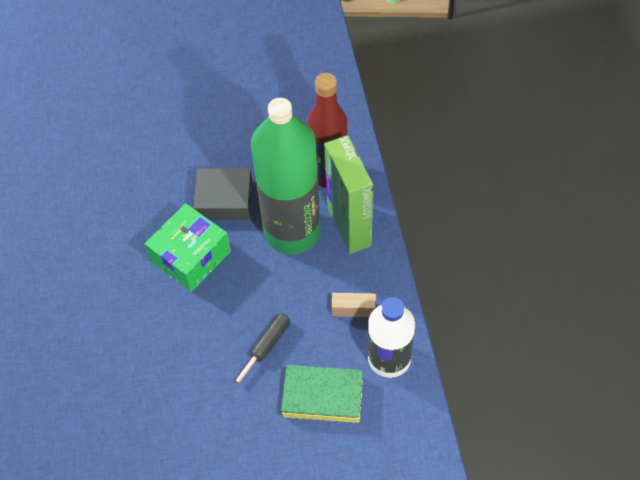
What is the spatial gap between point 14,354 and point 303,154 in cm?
52.6

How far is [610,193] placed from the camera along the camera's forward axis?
8.239 feet

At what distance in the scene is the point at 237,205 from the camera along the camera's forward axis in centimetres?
164.2

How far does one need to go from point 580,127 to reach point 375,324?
53.50 inches

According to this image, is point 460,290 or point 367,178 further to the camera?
point 460,290

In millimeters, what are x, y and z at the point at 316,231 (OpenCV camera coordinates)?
(-5, -13, 1622)

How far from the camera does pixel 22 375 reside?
5.079ft

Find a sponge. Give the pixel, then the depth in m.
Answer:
(322, 393), 1.495 m

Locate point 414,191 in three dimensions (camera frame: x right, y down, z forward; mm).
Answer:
(224, -115, 2530)

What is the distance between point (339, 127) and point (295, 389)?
38.7 centimetres

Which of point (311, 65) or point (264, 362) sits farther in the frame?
point (311, 65)

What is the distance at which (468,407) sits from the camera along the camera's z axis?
225.5 cm

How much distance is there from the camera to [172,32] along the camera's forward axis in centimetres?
186.8

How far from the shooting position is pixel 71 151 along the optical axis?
1746mm

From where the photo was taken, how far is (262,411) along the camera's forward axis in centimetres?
150.9

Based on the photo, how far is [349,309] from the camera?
1.558m

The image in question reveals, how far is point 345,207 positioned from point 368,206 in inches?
1.31

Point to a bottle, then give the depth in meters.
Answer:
(287,180), 1.459 meters

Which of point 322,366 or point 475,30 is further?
point 475,30
